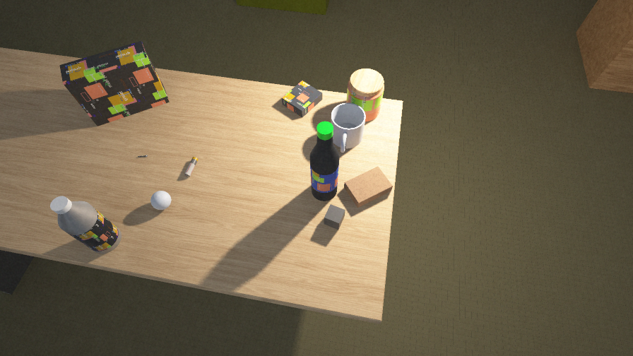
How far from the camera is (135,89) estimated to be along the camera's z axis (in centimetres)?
94.7

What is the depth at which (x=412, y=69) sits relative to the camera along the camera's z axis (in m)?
2.27

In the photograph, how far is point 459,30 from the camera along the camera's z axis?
8.041ft

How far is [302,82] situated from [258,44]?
5.045ft

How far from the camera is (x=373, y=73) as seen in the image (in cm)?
92.3

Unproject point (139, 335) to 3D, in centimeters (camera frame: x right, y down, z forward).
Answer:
(-71.2, 63.5, 152.1)

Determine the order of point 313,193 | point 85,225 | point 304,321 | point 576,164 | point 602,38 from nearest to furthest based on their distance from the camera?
1. point 85,225
2. point 313,193
3. point 304,321
4. point 576,164
5. point 602,38

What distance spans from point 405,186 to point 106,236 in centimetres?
139.4

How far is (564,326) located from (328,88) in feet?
5.26

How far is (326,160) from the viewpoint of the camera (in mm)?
734

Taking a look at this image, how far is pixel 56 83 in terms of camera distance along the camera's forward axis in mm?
1065

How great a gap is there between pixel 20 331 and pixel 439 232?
1.81 m

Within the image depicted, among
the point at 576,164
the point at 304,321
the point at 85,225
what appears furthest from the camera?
the point at 576,164

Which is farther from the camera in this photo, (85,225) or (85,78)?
(85,78)

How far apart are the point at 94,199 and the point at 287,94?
530 millimetres

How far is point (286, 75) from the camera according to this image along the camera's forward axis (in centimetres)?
225.9

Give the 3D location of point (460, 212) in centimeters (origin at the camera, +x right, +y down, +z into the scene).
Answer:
(68.2, 16.5, 178.4)

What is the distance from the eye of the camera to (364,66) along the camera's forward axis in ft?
7.52

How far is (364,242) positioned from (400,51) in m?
1.84

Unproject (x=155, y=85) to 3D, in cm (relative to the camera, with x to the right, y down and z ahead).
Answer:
(-41.2, -23.5, 96.4)

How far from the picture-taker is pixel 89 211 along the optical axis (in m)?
0.72
